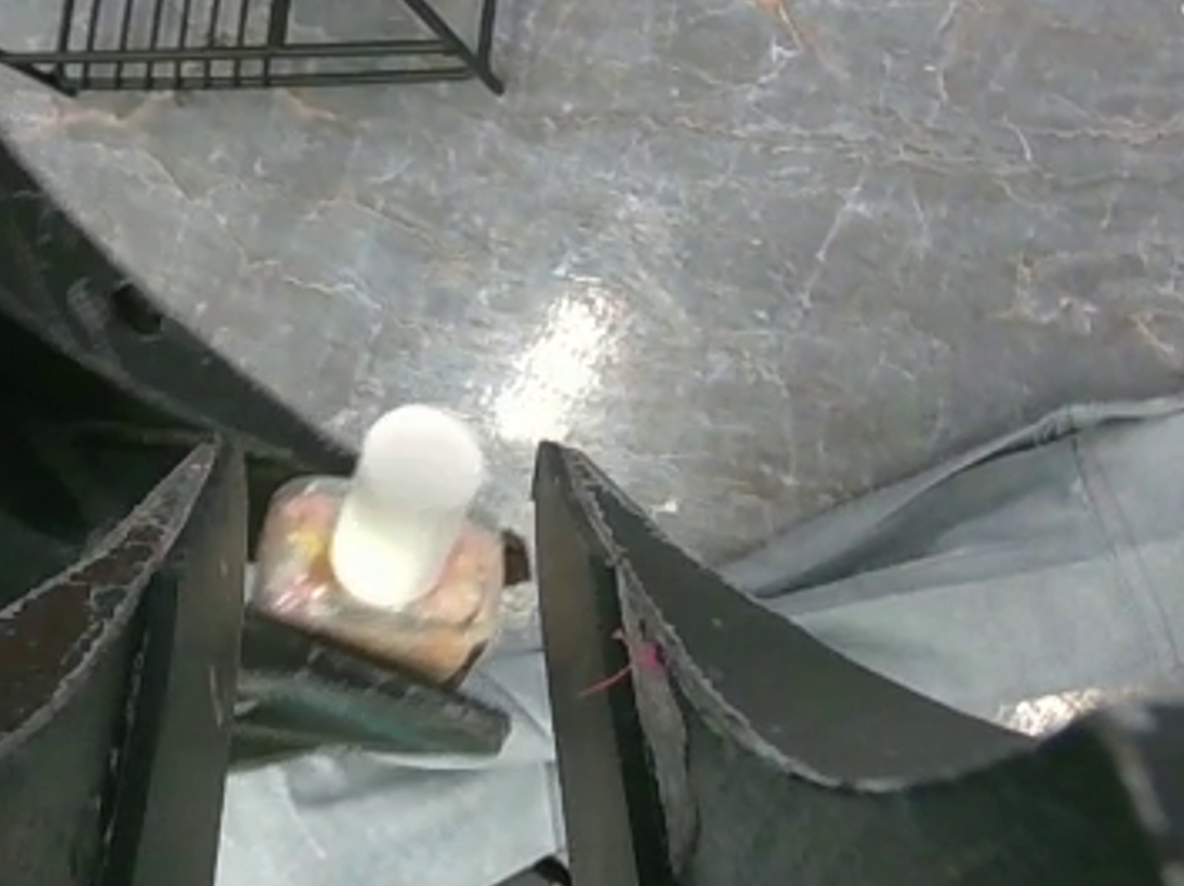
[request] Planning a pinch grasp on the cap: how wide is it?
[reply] 1.6 cm
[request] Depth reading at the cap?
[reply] 16.5 cm
